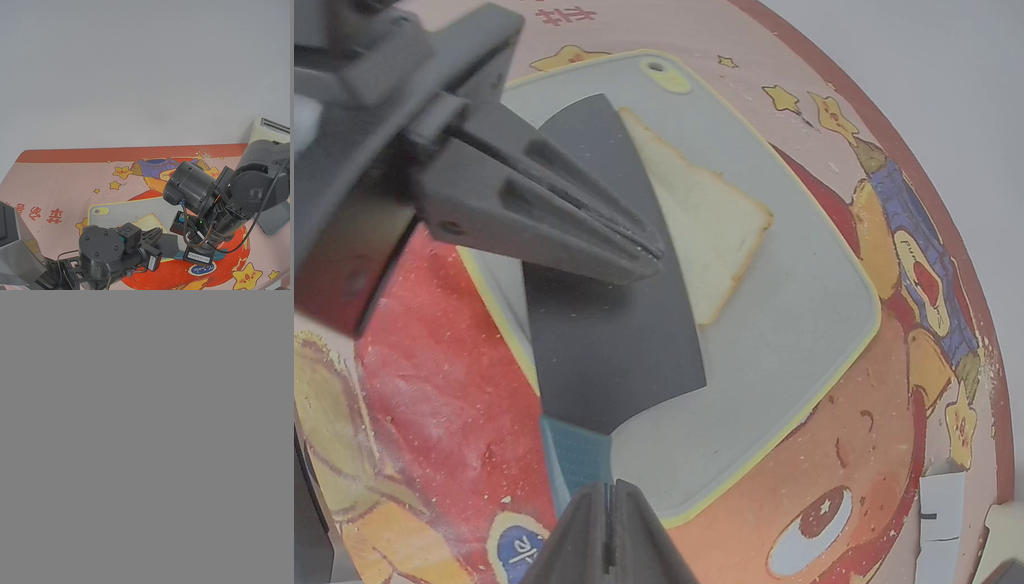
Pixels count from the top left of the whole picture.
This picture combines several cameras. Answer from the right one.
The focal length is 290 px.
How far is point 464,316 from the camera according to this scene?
10.7 centimetres

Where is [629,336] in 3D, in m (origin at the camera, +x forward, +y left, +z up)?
(0.117, 0.011, -0.018)

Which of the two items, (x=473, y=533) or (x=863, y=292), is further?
(x=863, y=292)

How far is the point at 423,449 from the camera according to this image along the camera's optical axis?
84 mm

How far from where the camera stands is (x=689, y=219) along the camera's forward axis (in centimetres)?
13.8

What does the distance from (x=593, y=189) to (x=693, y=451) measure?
0.108 m

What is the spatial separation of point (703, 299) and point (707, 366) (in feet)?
0.095

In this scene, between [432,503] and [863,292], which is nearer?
[432,503]

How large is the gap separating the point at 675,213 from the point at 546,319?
2.97 inches

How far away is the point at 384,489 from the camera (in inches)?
2.79

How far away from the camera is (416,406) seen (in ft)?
0.291

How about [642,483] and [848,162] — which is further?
[848,162]

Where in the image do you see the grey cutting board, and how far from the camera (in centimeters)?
[804,345], 14.5 centimeters

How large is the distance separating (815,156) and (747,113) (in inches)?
2.42

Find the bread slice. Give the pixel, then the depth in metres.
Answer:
(703,224), 0.138 metres

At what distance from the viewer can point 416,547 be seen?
66 mm

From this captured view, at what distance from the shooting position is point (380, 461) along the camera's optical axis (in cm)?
7.5

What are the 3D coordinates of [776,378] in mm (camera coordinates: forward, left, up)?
(134, -57, -40)

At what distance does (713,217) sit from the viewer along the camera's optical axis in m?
0.140
